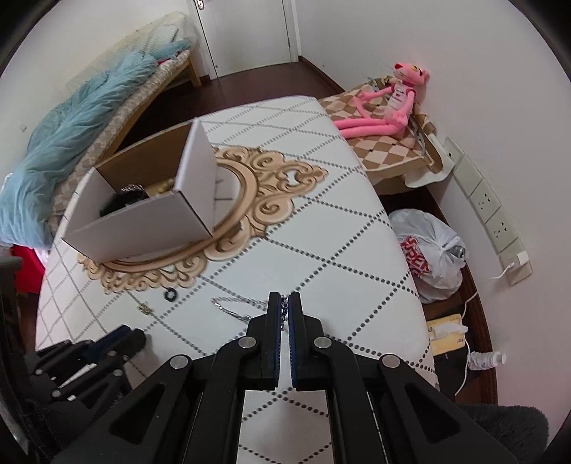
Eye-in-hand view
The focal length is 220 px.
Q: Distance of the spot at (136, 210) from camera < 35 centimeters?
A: Yes
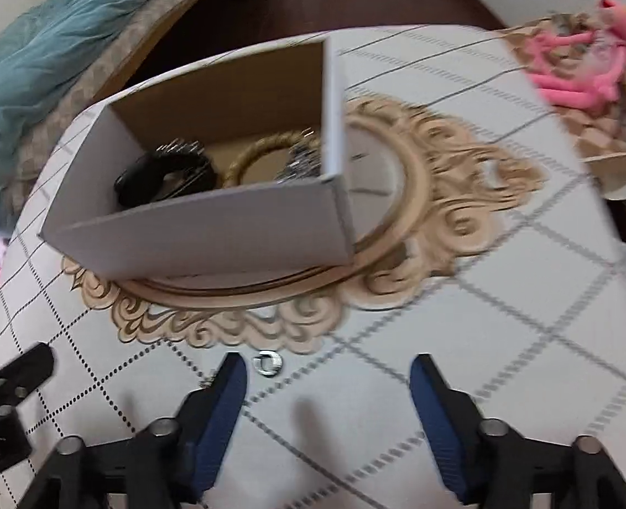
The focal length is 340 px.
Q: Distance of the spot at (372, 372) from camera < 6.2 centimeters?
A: No
